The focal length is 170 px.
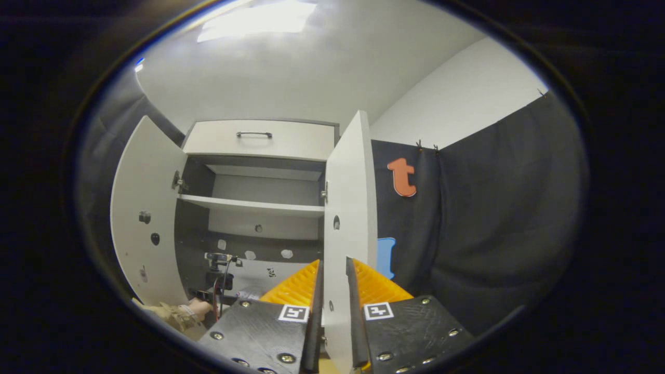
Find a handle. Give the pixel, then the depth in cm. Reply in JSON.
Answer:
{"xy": [254, 134], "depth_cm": 44.0}

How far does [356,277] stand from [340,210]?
201 millimetres

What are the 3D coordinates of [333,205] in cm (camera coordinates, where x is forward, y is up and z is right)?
(35.6, -3.7, 0.1)

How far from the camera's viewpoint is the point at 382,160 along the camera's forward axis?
936 millimetres

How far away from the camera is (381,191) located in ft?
2.814

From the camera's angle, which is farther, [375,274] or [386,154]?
[386,154]

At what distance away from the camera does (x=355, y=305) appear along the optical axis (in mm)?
74

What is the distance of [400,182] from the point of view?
869mm

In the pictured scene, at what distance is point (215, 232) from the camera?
0.566m

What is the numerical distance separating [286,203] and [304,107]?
193.5 centimetres

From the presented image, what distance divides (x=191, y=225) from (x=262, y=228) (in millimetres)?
295

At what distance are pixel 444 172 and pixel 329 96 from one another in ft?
5.756

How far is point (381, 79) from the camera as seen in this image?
1526mm

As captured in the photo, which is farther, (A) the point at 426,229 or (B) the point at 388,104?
(B) the point at 388,104

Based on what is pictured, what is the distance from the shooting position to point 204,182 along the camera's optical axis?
0.510 metres

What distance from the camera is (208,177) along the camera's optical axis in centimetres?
53.9

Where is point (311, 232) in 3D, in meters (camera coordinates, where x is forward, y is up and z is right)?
(0.672, -0.200, -0.092)

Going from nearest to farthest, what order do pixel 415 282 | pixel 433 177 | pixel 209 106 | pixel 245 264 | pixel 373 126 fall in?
pixel 245 264 → pixel 415 282 → pixel 433 177 → pixel 209 106 → pixel 373 126
